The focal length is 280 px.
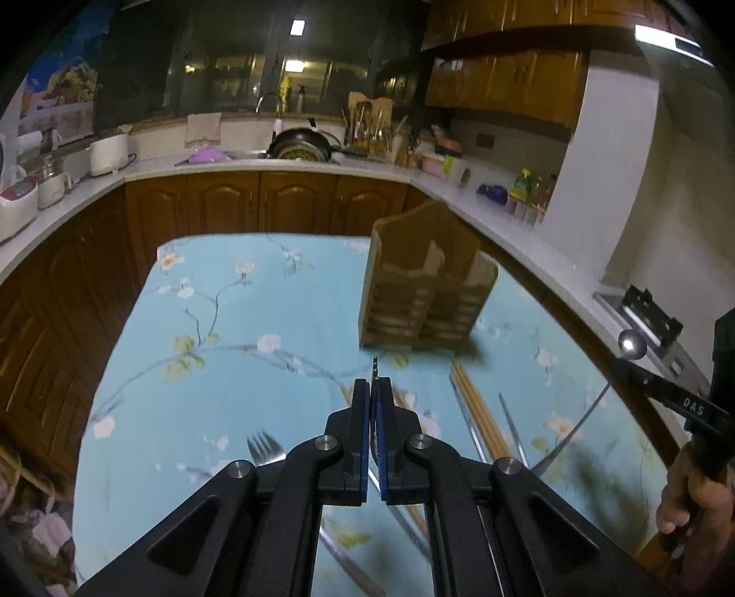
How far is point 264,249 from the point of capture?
1.680ft

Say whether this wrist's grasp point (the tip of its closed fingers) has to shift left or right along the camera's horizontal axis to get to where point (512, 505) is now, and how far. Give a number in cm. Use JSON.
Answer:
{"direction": "right", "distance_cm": 3.4}

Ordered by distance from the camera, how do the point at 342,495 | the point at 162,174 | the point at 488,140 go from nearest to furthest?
the point at 342,495
the point at 162,174
the point at 488,140

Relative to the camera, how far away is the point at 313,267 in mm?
491

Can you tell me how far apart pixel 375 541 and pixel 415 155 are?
1.859 metres

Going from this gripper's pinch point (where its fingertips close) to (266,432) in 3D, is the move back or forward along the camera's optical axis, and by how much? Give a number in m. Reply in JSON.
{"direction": "forward", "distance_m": 0.109}

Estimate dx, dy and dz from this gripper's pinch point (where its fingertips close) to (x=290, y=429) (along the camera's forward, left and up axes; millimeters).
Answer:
(118, 77, -76)

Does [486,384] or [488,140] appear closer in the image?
[486,384]

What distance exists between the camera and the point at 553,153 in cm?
100.3

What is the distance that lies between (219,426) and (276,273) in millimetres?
285

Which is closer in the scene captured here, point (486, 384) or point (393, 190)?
point (486, 384)

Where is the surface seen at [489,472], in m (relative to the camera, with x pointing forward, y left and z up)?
(0.066, -0.033, -0.045)

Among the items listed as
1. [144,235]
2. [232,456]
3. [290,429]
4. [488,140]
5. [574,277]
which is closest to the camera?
[232,456]

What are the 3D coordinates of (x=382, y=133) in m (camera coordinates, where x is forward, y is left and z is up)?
(1.404, -0.067, 1.042)

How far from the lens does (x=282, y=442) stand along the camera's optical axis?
0.235 meters

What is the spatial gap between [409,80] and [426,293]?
1.998 meters

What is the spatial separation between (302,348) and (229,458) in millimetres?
162

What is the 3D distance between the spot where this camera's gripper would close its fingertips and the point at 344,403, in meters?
0.169

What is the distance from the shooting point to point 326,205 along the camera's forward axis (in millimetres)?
1260

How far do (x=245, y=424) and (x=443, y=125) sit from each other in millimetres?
2216

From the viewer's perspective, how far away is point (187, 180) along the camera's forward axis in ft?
3.117

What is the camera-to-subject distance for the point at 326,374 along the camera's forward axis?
313 mm

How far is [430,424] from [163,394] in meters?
0.291

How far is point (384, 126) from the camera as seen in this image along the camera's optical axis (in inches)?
54.38

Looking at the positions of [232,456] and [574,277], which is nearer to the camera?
[232,456]

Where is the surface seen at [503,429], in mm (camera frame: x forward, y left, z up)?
(290, -157, -137)

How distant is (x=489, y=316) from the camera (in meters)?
0.477
